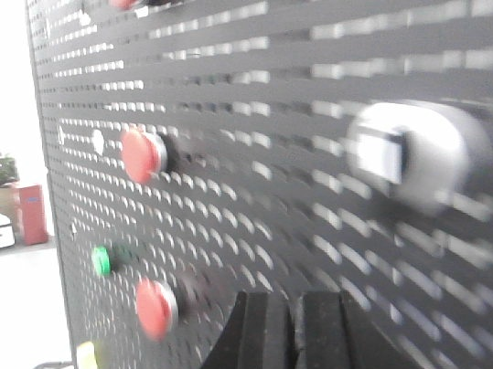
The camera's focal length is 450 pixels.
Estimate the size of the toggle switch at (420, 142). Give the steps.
True size ~ 4.0 cm
Edge pixels: (393, 198), (440, 104)
Size in pixels = sqrt((440 - 393)**2 + (198 - 104)**2) = 105 px
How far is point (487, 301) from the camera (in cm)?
16.6
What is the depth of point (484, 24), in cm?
13.8
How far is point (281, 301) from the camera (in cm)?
10.2
